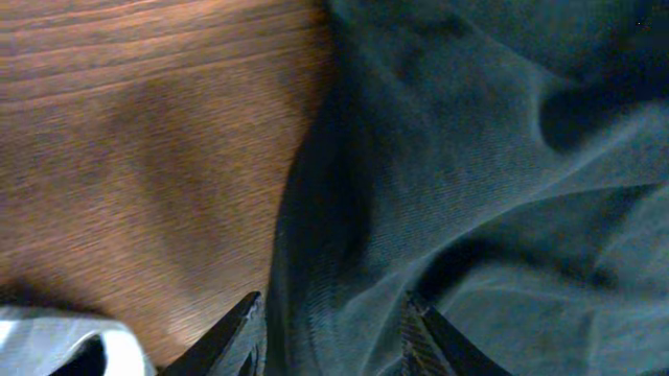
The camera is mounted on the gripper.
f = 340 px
which nearer the point at (202, 357) vs the point at (301, 116): point at (202, 357)
deeper of the point at (69, 55) and the point at (454, 120): point at (454, 120)
closer: the point at (176, 310) or the point at (134, 119): point at (134, 119)
depth reading for the point at (293, 300) (cm): 15.0
